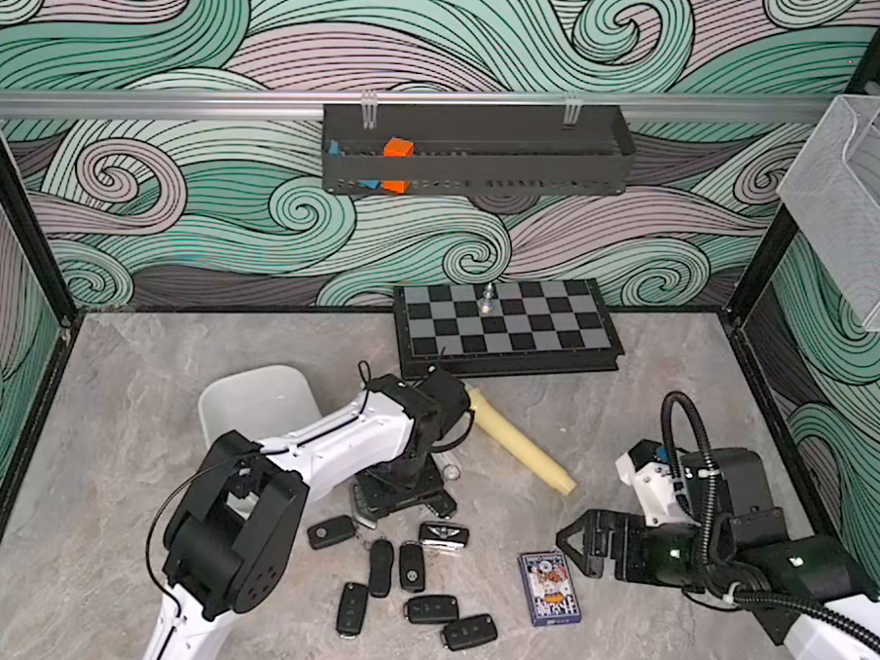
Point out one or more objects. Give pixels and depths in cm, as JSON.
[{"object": "black VW key fob", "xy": [341, 529], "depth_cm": 95.9}, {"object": "white plastic storage box", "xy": [275, 399], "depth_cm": 108.0}, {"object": "blue playing cards box", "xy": [546, 575], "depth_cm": 90.3}, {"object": "black plain key fob", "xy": [382, 551], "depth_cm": 93.6}, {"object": "black silver chessboard", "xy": [463, 328], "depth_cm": 116.5}, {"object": "black Bentley key fob", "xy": [433, 533], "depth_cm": 95.2}]
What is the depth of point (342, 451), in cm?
63.6
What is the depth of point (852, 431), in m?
0.996
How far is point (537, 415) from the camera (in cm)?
110.1
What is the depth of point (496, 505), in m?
0.996
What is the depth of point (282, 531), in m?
0.560
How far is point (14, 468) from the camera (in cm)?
108.9
